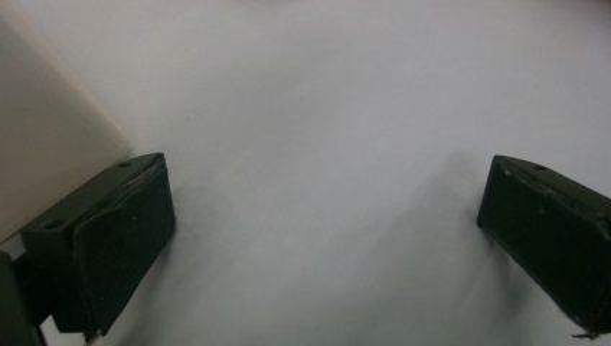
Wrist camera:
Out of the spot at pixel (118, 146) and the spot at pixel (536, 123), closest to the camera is the spot at pixel (118, 146).
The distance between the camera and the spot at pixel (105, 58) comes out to 12 centimeters.
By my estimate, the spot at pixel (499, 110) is 11 centimeters from the camera.
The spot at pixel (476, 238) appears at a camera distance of 10 centimeters.
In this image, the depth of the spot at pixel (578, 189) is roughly 6 centimeters.
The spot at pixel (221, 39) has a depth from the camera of 12 centimeters.
